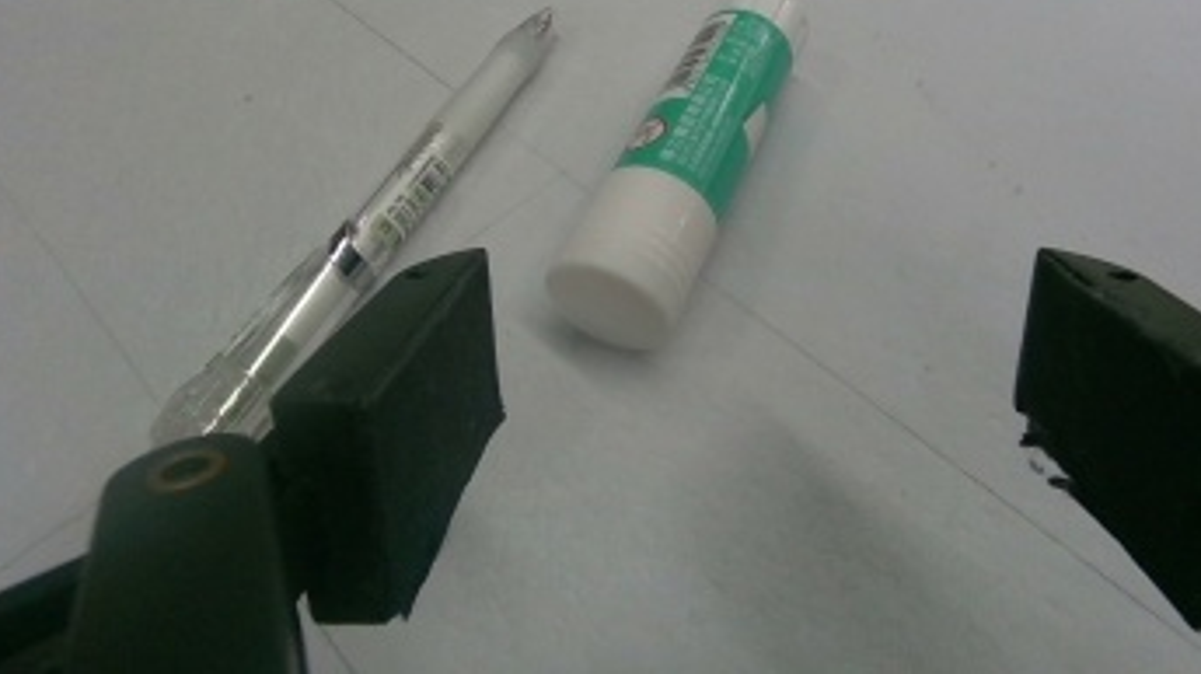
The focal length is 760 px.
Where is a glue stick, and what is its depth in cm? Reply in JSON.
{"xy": [623, 277], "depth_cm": 13.4}
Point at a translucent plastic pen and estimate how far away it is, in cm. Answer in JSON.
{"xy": [221, 403], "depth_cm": 14.1}
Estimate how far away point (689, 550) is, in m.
0.129
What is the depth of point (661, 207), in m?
0.143
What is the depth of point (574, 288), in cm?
13.9
